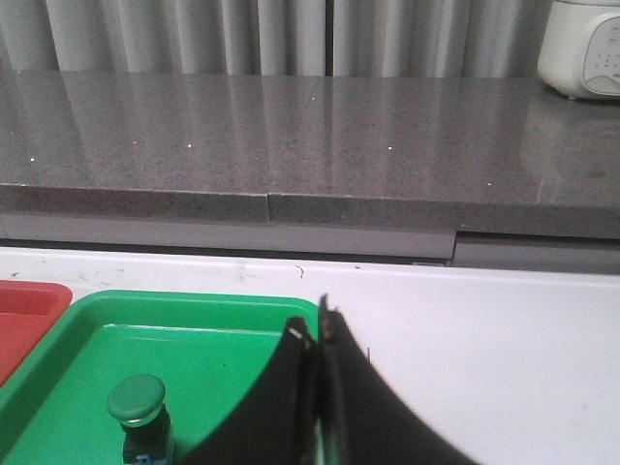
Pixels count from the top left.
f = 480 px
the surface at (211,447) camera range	2.6 inches
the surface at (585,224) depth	20.8 inches
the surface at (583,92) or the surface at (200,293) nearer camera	the surface at (200,293)
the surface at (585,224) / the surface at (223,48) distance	32.5 inches
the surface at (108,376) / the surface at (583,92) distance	33.6 inches
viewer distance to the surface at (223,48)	42.0 inches
